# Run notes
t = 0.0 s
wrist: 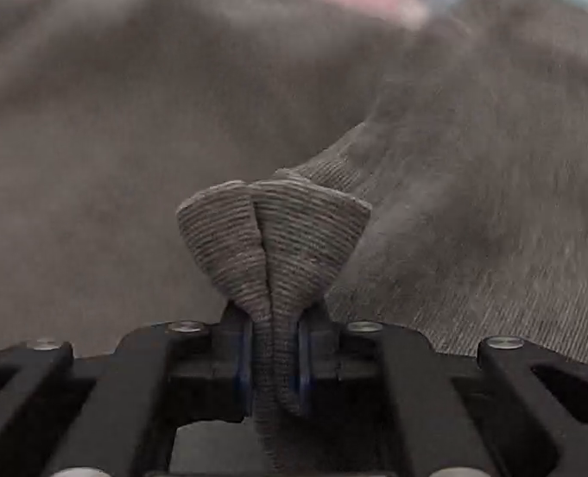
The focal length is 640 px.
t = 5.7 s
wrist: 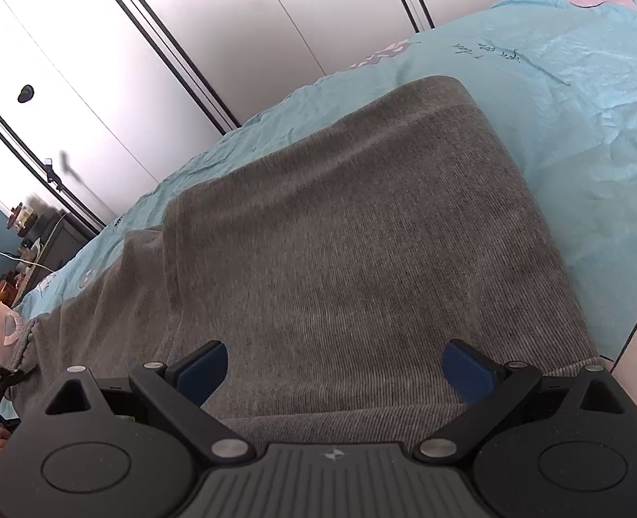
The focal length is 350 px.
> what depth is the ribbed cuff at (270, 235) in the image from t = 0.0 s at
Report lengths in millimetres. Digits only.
119
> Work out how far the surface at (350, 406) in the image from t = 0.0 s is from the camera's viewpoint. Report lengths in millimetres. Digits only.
96
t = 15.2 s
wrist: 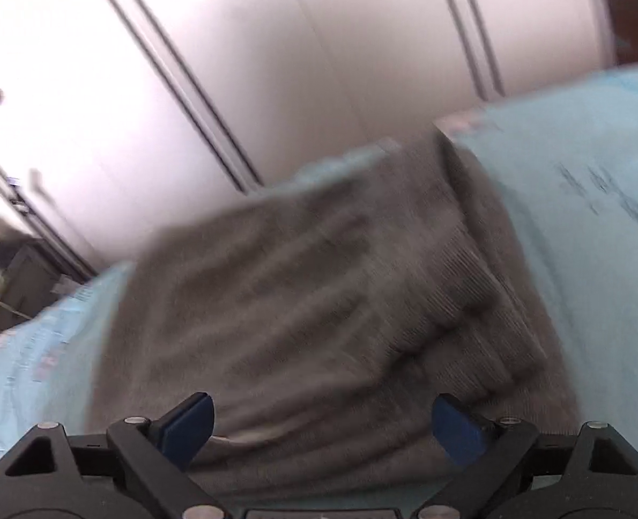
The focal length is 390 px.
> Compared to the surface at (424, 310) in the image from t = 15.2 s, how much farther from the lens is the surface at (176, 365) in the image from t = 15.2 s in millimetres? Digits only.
111
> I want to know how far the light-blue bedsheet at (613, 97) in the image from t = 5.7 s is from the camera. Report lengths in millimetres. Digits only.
184
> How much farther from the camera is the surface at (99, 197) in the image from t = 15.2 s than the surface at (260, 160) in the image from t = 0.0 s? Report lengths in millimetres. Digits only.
1045
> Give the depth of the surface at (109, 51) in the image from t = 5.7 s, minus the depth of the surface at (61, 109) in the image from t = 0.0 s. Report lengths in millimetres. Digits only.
668
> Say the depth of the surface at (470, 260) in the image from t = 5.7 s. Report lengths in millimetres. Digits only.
161
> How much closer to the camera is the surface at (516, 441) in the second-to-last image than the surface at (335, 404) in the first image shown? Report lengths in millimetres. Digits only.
44
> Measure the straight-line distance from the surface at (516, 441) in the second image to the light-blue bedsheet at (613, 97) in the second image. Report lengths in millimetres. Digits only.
285
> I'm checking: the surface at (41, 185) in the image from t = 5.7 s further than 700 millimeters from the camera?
Yes.
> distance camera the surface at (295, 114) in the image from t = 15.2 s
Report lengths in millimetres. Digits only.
1164
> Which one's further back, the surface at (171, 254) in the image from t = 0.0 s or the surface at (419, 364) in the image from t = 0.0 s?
surface at (171, 254) in the image from t = 0.0 s
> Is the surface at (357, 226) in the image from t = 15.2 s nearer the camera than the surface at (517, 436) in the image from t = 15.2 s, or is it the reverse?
surface at (517, 436) in the image from t = 15.2 s
